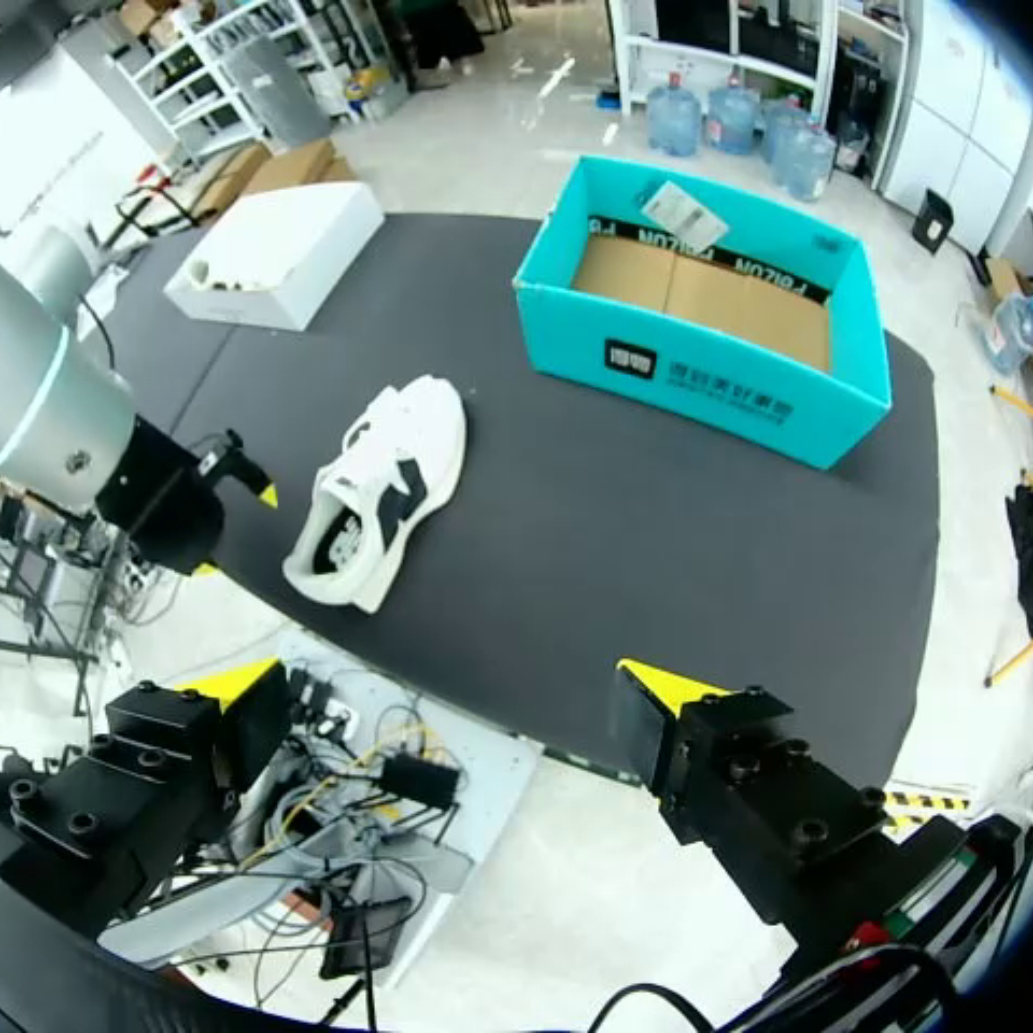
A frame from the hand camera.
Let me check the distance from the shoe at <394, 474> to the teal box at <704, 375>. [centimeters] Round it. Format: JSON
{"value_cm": 34}
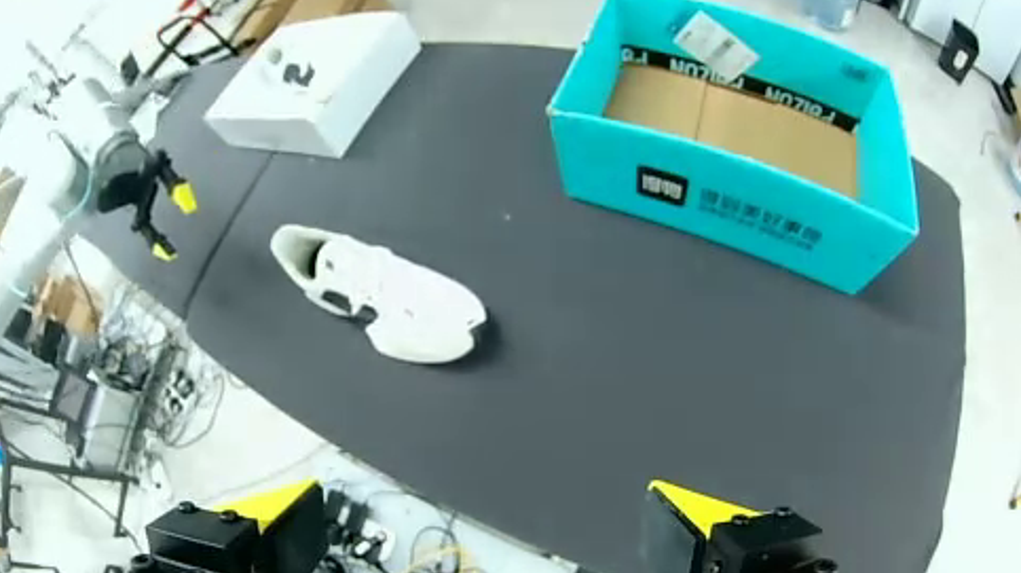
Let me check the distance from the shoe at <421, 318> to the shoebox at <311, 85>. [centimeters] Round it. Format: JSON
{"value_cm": 62}
